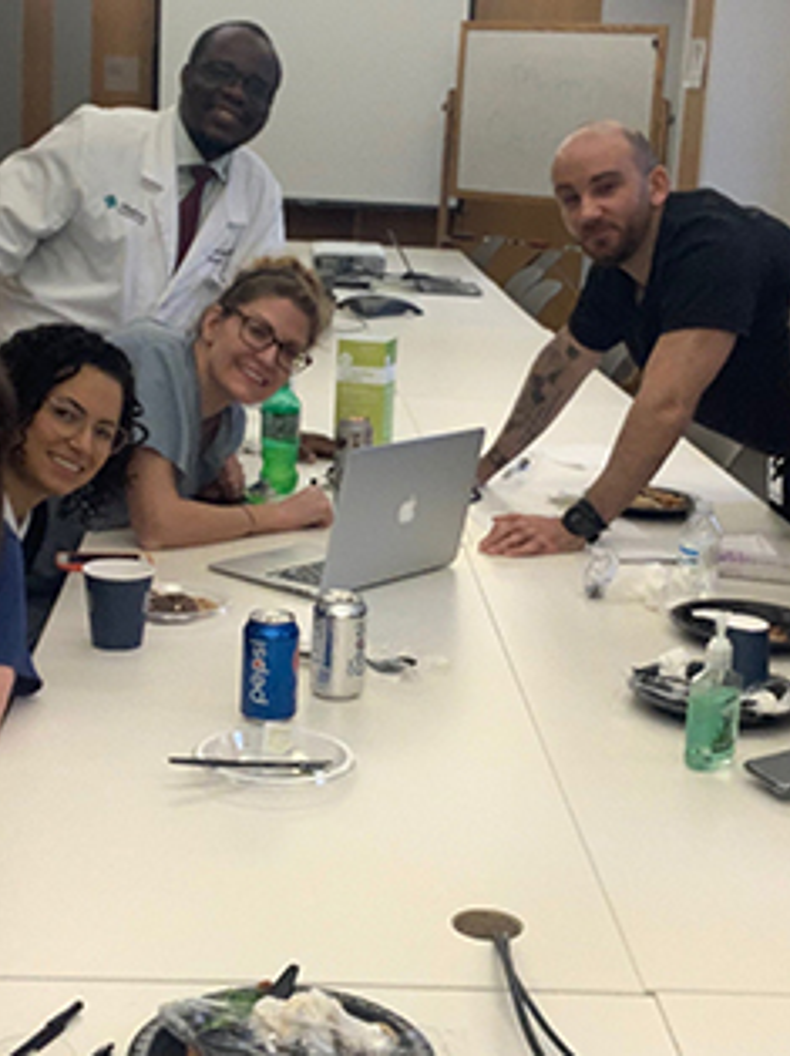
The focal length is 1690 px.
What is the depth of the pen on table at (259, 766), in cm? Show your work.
Opposite edges: (168, 763), (330, 767)
Real size ≈ 18.0 cm
Apparent size = √((330 − 168)² + (767 − 763)²) = 162 px
Depth = focal length × real size ÷ apparent size = 1690 × 18.0 ÷ 162 = 187.8 cm
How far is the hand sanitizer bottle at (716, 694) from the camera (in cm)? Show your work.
Opposite edges: (719, 633), (706, 772)
Real size ≈ 16.0 cm
Apparent size = √((719 − 706)² + (772 − 633)²) = 140 px
Depth = focal length × real size ÷ apparent size = 1690 × 16.0 ÷ 140 = 193.1 cm
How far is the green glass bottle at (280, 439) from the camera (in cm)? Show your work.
Opposite edges: (281, 386), (281, 496)
Real size ≈ 21.3 cm
Apparent size = 496 − 386 = 110 px
Depth = focal length × real size ÷ apparent size = 1690 × 21.3 ÷ 110 = 327.2 cm
